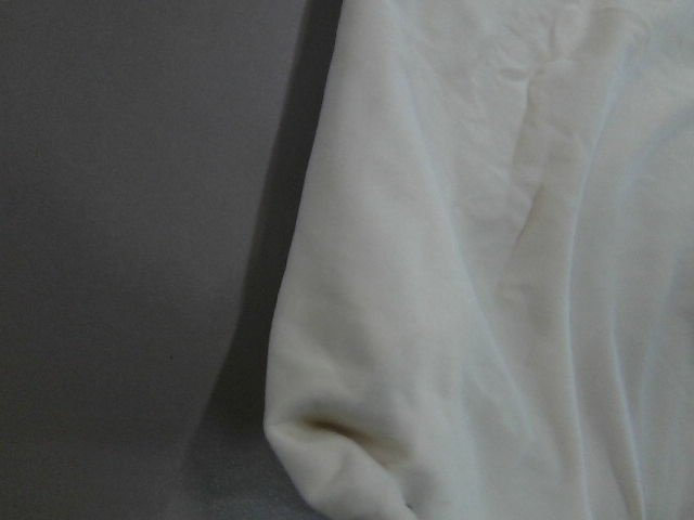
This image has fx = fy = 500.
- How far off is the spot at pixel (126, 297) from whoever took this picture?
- 5.5 in
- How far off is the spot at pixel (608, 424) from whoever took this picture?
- 8.3 in
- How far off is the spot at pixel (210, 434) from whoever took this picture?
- 5.8 in
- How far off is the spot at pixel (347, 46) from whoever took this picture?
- 6.0 in
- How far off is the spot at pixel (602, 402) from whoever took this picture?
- 8.3 in
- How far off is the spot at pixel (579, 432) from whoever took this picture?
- 7.9 in
